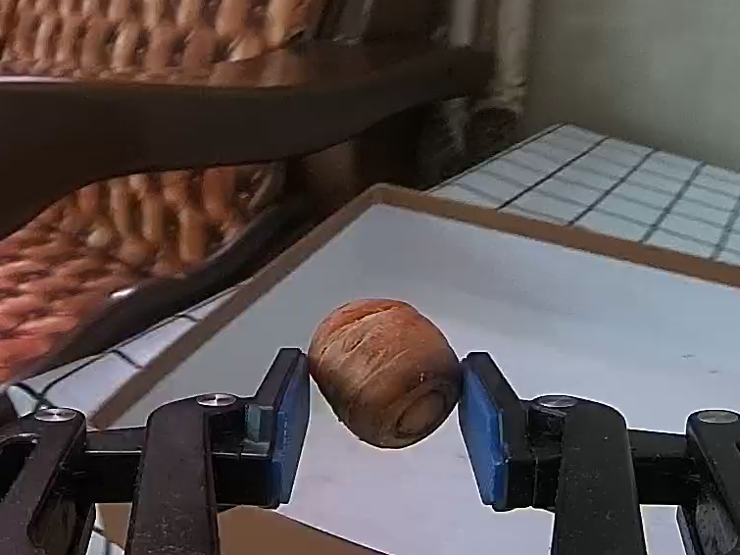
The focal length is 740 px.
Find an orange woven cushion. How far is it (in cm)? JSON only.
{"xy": [40, 301], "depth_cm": 58.4}
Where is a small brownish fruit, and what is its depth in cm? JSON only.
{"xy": [388, 372], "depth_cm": 13.7}
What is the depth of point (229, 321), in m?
0.253
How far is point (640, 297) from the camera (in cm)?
32.4
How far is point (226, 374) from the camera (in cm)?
24.4
